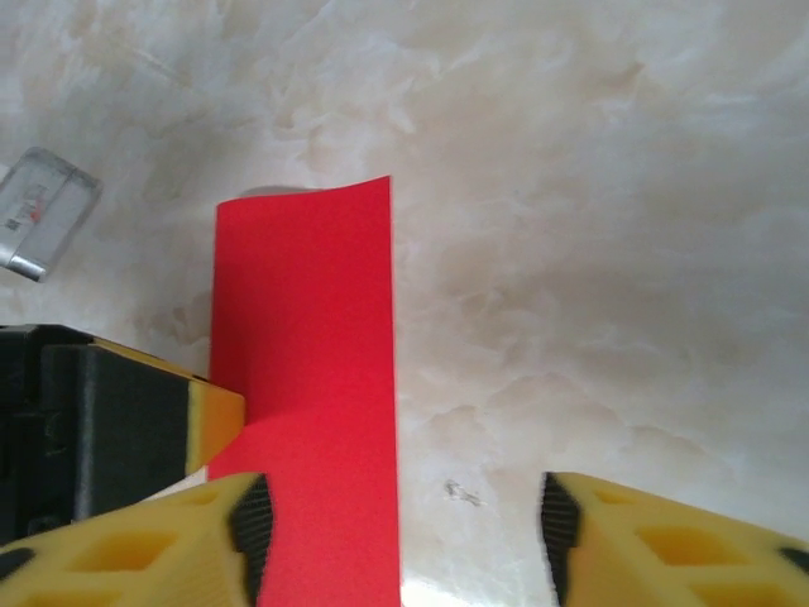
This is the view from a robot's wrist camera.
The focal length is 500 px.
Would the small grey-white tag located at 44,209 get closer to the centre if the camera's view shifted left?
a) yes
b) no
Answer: a) yes
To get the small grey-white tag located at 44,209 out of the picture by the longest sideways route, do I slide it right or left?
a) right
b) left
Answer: a) right
